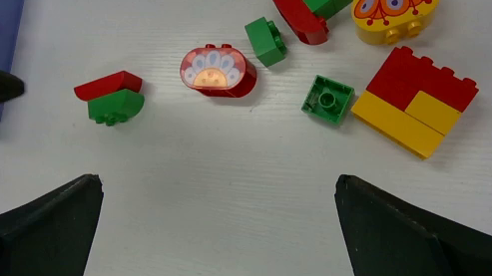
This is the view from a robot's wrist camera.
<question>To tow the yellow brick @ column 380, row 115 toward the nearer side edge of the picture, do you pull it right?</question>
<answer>Yes</answer>
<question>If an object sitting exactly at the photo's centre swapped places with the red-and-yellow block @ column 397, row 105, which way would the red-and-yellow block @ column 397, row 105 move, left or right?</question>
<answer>Left</answer>
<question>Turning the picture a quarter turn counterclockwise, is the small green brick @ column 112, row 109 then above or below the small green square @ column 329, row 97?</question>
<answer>Below</answer>
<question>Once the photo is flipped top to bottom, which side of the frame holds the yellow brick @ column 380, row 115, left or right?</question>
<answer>Right</answer>
